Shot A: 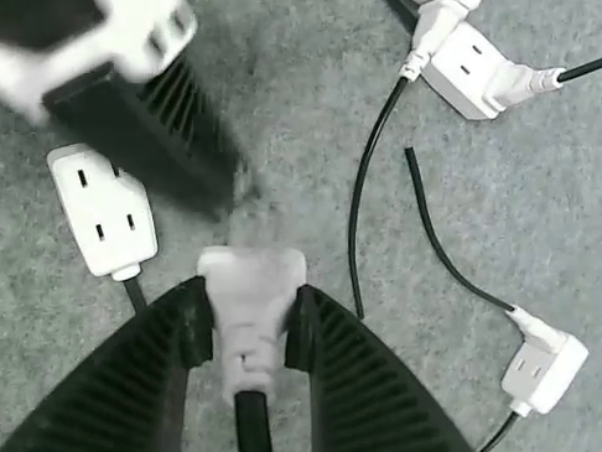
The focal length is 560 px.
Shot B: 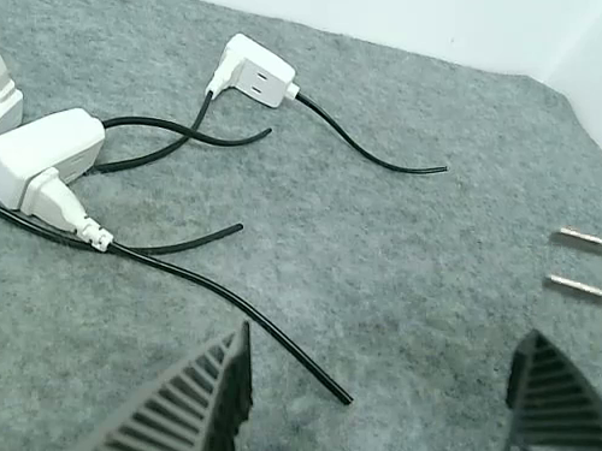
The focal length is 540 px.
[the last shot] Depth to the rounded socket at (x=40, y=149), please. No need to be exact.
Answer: about 228 mm
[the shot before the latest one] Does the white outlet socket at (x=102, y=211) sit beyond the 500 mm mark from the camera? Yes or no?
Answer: no
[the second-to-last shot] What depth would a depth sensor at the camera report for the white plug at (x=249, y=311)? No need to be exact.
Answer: about 122 mm
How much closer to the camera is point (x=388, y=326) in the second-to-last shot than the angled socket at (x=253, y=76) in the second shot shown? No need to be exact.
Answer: 65 mm
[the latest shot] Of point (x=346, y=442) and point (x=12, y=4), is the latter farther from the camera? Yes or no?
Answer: yes
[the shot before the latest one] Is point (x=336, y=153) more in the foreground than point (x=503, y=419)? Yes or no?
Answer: yes
